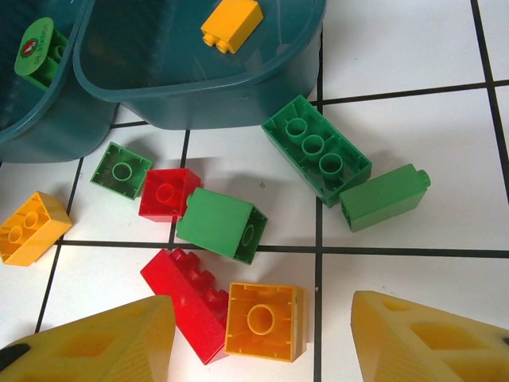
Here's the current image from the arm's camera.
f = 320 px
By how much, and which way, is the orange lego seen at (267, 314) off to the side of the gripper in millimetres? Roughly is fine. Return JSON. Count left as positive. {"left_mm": -4}
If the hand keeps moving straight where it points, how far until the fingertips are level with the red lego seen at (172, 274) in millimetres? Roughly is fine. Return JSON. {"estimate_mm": 67}
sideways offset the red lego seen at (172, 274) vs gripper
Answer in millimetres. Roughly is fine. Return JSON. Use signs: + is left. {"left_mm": 47}
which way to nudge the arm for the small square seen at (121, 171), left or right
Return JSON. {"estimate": "left"}
